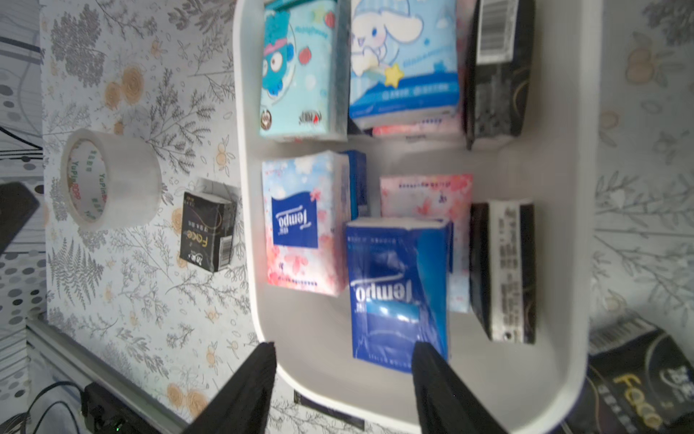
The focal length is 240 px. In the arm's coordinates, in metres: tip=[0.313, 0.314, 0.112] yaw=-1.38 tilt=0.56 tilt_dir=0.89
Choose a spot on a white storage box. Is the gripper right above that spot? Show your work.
White storage box: pixel (314, 317)
Going straight down, the gripper lands at: (370, 317)
Error right in the picture ~ -0.053 m
Error up in the picture ~ -0.023 m
Picture right, in the arm's axes = (cos(yaw), sin(yaw)) = (cos(-1.38), sin(-1.38)) = (0.190, -0.982)
Picture up, in the arm's axes = (-sin(yaw), cos(yaw)) = (0.982, 0.190)
Move = error right * picture right + error up * picture up = -0.053 * (0.190, -0.982) + (-0.023) * (0.982, 0.190) = (-0.033, 0.048) m
New position = tip + move = (0.313, 0.314) + (-0.033, 0.048) = (0.280, 0.362) m
Distance to move = sqrt((-0.033)**2 + 0.048**2) = 0.058 m
Lined up (within 0.02 m)? 0.058 >= 0.02, so no
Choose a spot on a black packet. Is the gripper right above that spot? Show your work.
Black packet: pixel (208, 211)
Going straight down, the gripper lands at: (370, 317)
Error right in the picture ~ -0.163 m
Error up in the picture ~ 0.049 m
Picture right, in the arm's axes = (cos(yaw), sin(yaw)) = (cos(-1.38), sin(-1.38)) = (0.190, -0.982)
Picture up, in the arm's axes = (-sin(yaw), cos(yaw)) = (0.982, 0.190)
Move = error right * picture right + error up * picture up = -0.163 * (0.190, -0.982) + 0.049 * (0.982, 0.190) = (0.017, 0.169) m
New position = tip + move = (0.313, 0.314) + (0.017, 0.169) = (0.330, 0.483) m
Distance to move = sqrt(0.017**2 + 0.169**2) = 0.170 m
Lined up (within 0.02 m)? 0.170 >= 0.02, so no
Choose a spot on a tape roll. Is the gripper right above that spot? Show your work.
Tape roll: pixel (109, 165)
Going straight down, the gripper lands at: (370, 317)
Error right in the picture ~ -0.265 m
Error up in the picture ~ 0.090 m
Picture right, in the arm's axes = (cos(yaw), sin(yaw)) = (cos(-1.38), sin(-1.38)) = (0.190, -0.982)
Picture up, in the arm's axes = (-sin(yaw), cos(yaw)) = (0.982, 0.190)
Move = error right * picture right + error up * picture up = -0.265 * (0.190, -0.982) + 0.090 * (0.982, 0.190) = (0.038, 0.277) m
New position = tip + move = (0.313, 0.314) + (0.038, 0.277) = (0.351, 0.591) m
Distance to move = sqrt(0.038**2 + 0.277**2) = 0.280 m
Lined up (within 0.02 m)? 0.280 >= 0.02, so no
